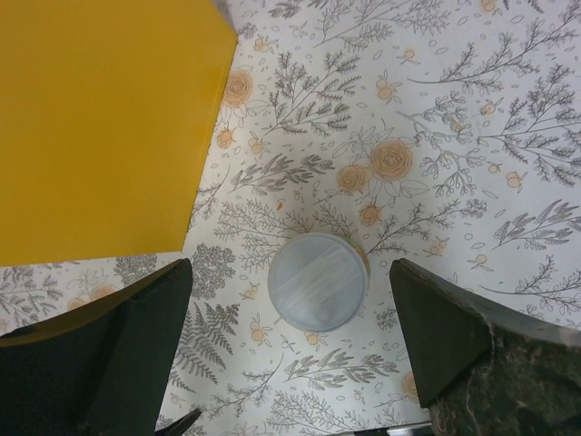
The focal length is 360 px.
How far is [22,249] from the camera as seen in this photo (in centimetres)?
21.4

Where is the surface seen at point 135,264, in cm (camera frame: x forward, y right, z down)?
(40.6, -18.1, 4.9)

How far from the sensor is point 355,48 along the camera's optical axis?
0.35m

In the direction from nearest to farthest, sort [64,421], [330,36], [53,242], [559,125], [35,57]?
[64,421]
[35,57]
[53,242]
[559,125]
[330,36]

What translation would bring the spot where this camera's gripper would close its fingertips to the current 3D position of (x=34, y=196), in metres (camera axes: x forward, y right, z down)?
(0.064, -0.156, -0.034)

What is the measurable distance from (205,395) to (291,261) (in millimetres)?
212

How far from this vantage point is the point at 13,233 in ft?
0.68

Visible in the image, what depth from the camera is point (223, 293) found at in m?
0.38

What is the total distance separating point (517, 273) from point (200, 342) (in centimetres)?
31.8

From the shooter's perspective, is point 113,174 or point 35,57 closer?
point 35,57

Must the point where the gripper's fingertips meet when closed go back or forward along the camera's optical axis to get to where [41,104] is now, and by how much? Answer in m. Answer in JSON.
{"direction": "forward", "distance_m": 0.052}

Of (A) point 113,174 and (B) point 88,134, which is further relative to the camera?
(A) point 113,174

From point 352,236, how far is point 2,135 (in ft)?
0.89

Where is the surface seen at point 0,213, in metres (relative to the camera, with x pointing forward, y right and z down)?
(0.197, -0.164, -0.005)

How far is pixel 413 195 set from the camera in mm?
332

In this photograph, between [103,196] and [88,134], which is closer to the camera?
[88,134]

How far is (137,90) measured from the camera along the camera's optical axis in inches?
10.51

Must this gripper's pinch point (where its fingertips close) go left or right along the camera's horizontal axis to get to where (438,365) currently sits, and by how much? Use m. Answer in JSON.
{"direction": "right", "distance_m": 0.043}

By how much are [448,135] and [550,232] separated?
120mm

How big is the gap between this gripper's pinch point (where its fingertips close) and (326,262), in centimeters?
11.7

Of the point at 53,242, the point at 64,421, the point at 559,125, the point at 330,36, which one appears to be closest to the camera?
the point at 64,421

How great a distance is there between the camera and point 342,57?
0.35m

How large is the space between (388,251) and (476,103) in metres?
0.16

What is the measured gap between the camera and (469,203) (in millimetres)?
319

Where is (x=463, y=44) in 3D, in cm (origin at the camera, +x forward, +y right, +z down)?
(32.4, 15.7, -16.4)

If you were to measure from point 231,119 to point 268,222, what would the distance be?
119 mm

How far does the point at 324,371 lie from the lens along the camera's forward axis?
34.8 cm
